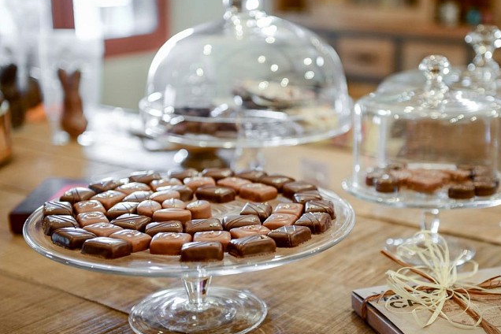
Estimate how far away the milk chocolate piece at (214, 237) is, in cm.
86.0
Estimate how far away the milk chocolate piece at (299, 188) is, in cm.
105.2
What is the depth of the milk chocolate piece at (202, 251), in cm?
82.1
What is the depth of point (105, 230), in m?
0.882
